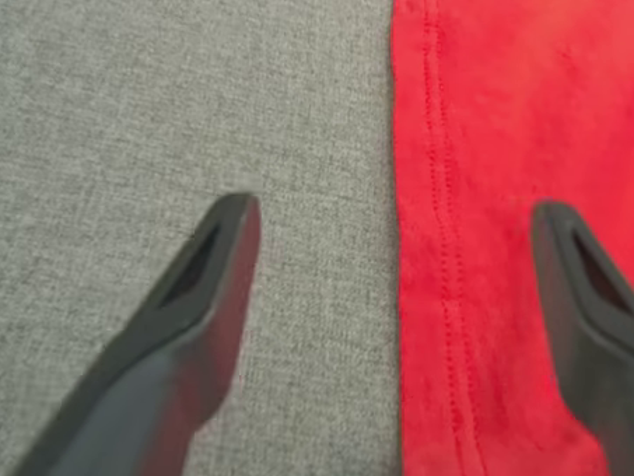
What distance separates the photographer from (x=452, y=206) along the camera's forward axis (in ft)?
0.64

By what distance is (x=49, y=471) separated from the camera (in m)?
0.07

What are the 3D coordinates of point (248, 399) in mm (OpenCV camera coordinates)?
(-15, 36, 157)

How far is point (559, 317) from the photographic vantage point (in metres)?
0.09

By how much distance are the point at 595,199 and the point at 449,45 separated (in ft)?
0.24

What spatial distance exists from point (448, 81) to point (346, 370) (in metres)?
0.11

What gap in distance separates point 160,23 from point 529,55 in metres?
0.13

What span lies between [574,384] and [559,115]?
0.528ft

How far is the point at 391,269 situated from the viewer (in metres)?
0.18

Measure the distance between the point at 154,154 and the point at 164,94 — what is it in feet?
0.07

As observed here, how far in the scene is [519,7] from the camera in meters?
0.25

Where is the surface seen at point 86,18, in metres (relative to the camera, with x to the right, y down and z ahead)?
(-0.070, -0.067, 0.207)

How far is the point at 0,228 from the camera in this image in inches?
6.48

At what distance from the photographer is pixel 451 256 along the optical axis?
18.4cm

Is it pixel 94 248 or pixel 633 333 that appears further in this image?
pixel 94 248

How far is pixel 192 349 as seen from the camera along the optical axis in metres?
0.08

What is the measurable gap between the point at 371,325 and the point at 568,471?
0.185ft

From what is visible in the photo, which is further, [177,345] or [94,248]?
[94,248]

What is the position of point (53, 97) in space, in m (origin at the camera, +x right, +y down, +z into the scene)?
(-0.071, -0.039, 0.188)

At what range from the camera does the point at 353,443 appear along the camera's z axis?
0.517ft
